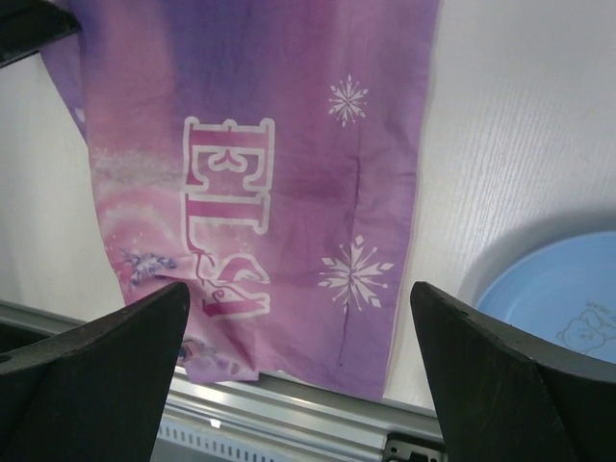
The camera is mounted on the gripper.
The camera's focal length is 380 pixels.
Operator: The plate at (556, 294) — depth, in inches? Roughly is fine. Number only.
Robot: 12
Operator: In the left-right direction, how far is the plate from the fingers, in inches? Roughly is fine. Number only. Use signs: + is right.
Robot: 8
